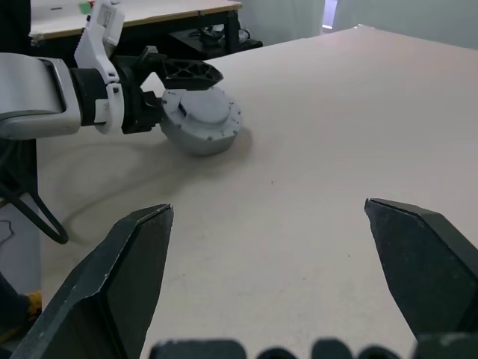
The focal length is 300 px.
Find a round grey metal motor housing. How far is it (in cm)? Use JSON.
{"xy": [202, 121], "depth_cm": 28.9}
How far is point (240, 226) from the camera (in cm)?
24.0
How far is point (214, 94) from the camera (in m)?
0.314
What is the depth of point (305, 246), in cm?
22.1
